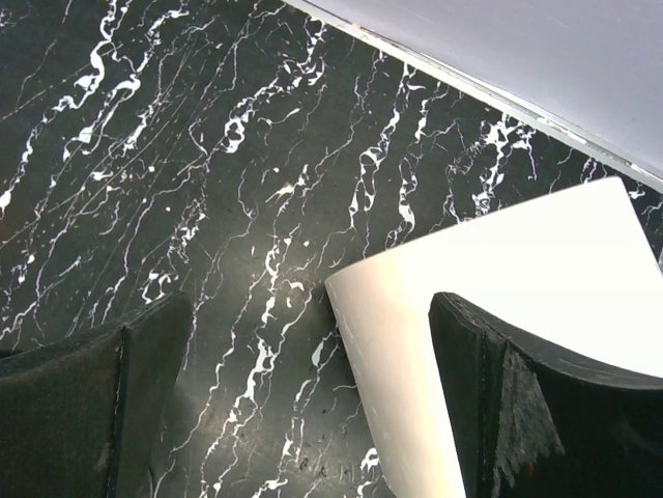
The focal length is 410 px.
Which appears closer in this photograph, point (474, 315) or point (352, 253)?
point (474, 315)

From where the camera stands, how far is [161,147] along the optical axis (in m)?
0.45

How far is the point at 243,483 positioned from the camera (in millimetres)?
418

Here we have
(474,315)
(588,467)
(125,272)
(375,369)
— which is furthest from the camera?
(125,272)

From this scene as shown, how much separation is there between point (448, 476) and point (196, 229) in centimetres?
33.9

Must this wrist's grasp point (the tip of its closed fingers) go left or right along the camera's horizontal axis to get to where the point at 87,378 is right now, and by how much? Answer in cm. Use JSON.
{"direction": "left", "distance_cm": 4.1}

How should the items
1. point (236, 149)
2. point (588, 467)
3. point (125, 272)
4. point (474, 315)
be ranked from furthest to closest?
point (236, 149)
point (125, 272)
point (474, 315)
point (588, 467)

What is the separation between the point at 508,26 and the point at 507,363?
45.9cm

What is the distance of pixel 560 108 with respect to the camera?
0.50 meters

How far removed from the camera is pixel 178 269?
1.435 ft

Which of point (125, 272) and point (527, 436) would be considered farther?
point (125, 272)

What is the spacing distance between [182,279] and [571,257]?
1.192ft

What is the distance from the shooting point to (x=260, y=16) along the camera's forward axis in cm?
48.5

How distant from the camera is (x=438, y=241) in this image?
0.746 ft

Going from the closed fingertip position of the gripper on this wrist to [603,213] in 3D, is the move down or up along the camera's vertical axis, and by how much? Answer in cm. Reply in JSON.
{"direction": "up", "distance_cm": 4.0}

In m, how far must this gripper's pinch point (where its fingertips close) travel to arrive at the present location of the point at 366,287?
0.11

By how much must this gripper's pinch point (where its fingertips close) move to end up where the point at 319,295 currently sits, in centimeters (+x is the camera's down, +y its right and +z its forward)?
(3.0, -0.6, 30.3)

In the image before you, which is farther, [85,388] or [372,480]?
[372,480]

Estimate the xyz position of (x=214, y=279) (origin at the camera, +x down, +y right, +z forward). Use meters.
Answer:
(0.029, -0.127, 0.441)

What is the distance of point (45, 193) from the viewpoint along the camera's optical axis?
430 mm

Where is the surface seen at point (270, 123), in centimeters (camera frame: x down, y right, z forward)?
(-14.8, -7.1, 47.0)

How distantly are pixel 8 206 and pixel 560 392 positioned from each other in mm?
525

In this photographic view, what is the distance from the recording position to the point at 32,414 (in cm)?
6.7

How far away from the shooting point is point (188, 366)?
1.398 ft

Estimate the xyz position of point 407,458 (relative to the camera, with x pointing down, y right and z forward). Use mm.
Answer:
(130, 48, 257)

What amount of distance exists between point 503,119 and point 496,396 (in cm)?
49.2

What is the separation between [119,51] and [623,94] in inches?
22.43
